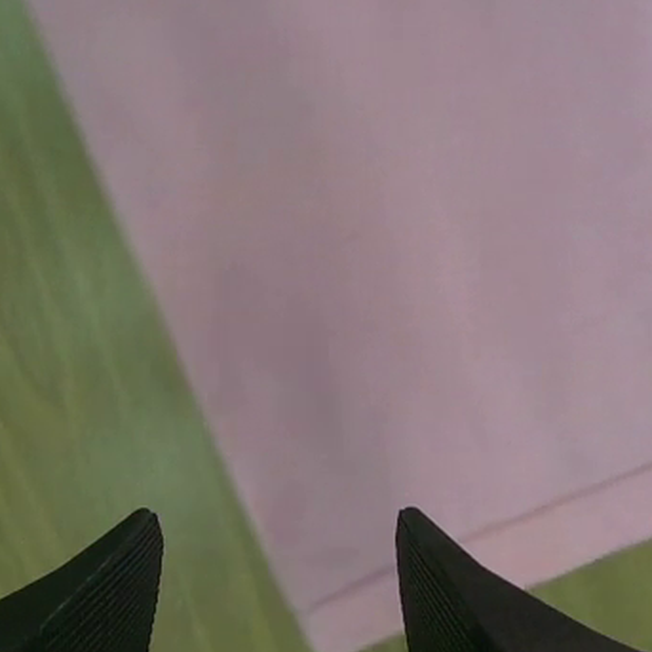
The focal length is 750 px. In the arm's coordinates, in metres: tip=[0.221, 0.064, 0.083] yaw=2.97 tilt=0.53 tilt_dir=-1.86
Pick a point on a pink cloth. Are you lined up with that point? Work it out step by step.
Pink cloth: pixel (523, 251)
Spot straight below the gripper: (268, 415)
Offset right in the image ≈ 0.068 m
Offset up in the image ≈ 0.044 m
Image right, in the arm's axes = (cos(yaw), sin(yaw)) = (cos(2.97), sin(2.97)) = (-0.985, 0.171)
Image up, in the arm's axes = (-sin(yaw), cos(yaw)) = (-0.171, -0.985)
Move = offset right × image right + offset up × image up = 0.068 × (-0.985, 0.171) + 0.044 × (-0.171, -0.985) = (-0.075, -0.032) m
Target = tip + move = (0.221, 0.064) + (-0.075, -0.032) = (0.146, 0.032) m
Distance to move = √((-0.075)² + (-0.032)²) = 0.082 m
Lined up (within 0.02 m)? 0.082 ≥ 0.02, so no
